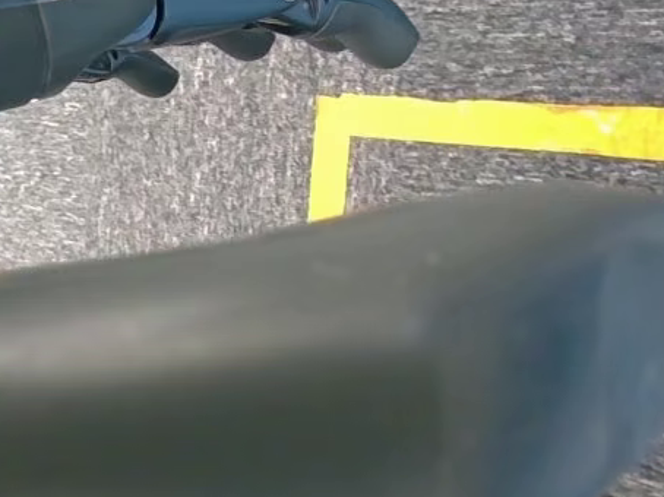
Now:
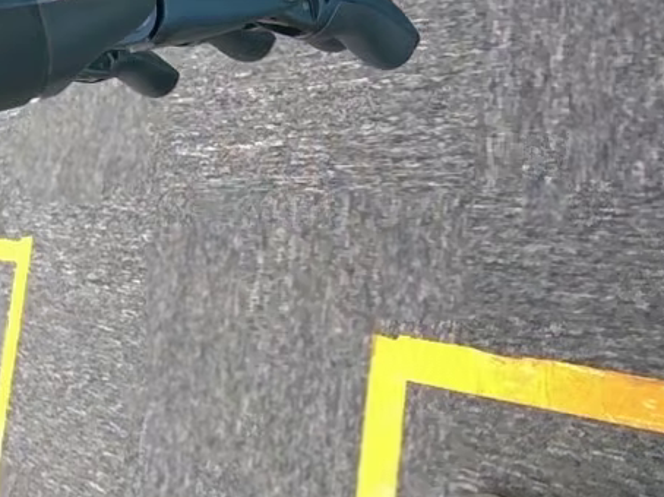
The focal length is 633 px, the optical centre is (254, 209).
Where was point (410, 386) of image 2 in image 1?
[353, 140]
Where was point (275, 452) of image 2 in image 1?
[229, 217]
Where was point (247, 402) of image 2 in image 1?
[199, 176]
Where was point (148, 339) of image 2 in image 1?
[95, 129]
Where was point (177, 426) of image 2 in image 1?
[133, 207]
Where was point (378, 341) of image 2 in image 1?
[321, 101]
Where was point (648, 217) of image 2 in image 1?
out of view
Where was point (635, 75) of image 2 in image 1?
out of view
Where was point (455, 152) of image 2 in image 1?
out of view
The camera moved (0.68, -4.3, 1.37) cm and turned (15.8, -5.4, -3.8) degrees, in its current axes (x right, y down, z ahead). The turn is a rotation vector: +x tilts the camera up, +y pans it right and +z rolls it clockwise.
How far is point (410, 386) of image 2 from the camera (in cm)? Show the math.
Match in image 1: (353, 140)
Lens distortion: small
Corrected for the turn = (353, 140) rotated by (-15.8, 5.4, 3.8) degrees = (415, 325)
Disparity in y = 325 - 386 = -61 px
Pixels from centre = 325 - 209 = 116 px
Depth = (focal length * move down - pixels from centre * move ahead) / disparity = (633 * (-4.3) - 116 * 1.37) / (-61) = (-2721.9 - 158.92) / (-61) = -2880.82 / (-61) = 47.2 cm
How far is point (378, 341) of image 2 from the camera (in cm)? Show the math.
Match in image 1: (321, 101)
Lens distortion: small
Corrected for the turn = (321, 101) rotated by (-15.8, 5.4, 3.8) degrees = (383, 283)
Disparity in y = 283 - 341 = -58 px
Pixels from centre = 283 - 209 = 74 px
Depth = (focal length * move down - pixels from centre * move ahead) / disparity = (633 * (-4.3) - 74 * 1.37) / (-58) = (-2721.9 - 101.38) / (-58) = -2823.28 / (-58) = 48.7 cm
